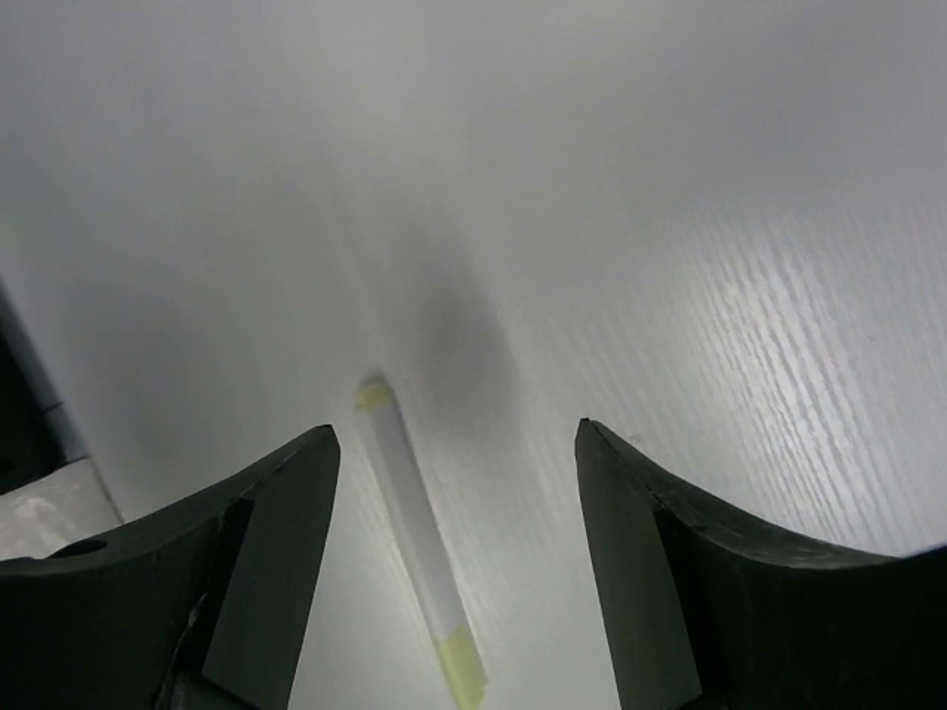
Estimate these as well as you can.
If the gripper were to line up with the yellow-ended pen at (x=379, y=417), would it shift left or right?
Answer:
left
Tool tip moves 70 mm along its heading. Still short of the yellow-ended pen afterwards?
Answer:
No
